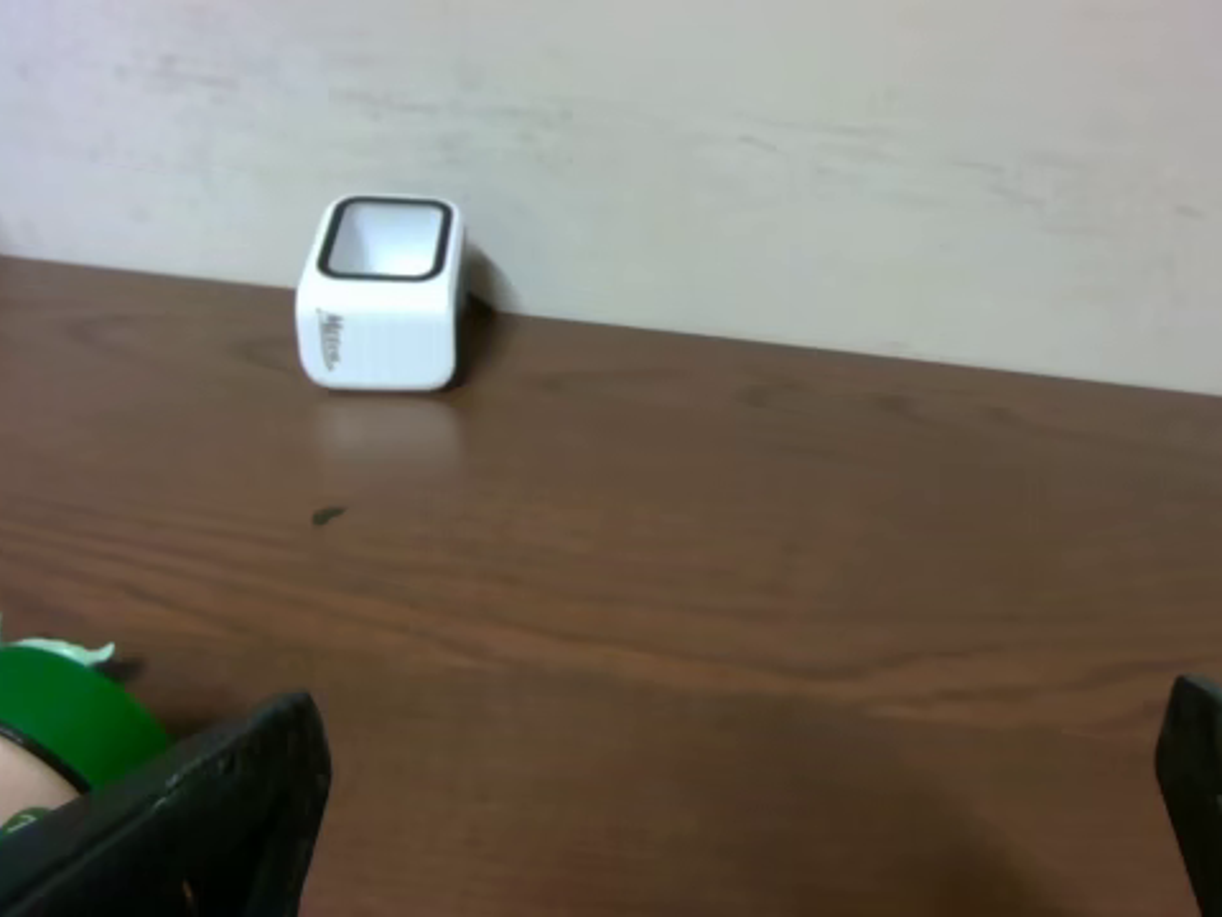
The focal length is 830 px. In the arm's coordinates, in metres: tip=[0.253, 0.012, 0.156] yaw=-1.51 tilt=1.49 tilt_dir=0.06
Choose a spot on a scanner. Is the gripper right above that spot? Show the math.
Scanner: at (380, 291)
Going straight down, the gripper lands: below the image
Gap right in the image ~ -0.191 m
Gap up in the image ~ 0.376 m
Image right, in the arm's axes = (cos(yaw), sin(yaw)) = (cos(-1.51), sin(-1.51)) = (0.061, -0.998)
Image up, in the arm's axes = (-sin(yaw), cos(yaw)) = (0.998, 0.061)
Move = gap right * image right + gap up * image up = -0.191 * (0.061, -0.998) + 0.376 * (0.998, 0.061) = (0.364, 0.214) m
Goal = tip + move = (0.253, 0.012) + (0.364, 0.214) = (0.617, 0.226) m
Distance to move = sqrt(0.364**2 + 0.214**2) = 0.422 m
Lined up (within 0.02 m)? 0.422 >= 0.02, so no
